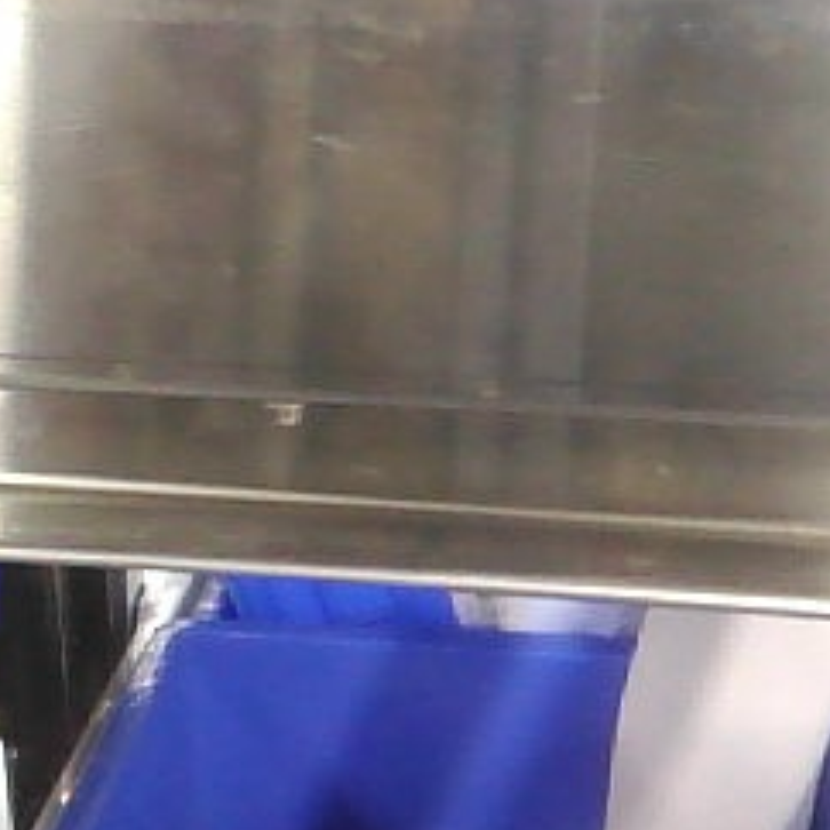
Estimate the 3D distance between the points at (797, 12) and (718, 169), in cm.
2.5
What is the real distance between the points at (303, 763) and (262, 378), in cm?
67.0
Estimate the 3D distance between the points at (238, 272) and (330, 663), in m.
0.647
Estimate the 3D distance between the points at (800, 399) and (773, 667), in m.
0.593
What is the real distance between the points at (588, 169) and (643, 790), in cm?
66.8
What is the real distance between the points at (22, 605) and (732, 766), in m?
0.627
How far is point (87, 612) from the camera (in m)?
1.278
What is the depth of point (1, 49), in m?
0.259
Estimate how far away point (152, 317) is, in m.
0.268
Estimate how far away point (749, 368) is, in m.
0.255
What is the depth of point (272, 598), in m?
0.938
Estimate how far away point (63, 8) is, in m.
0.256
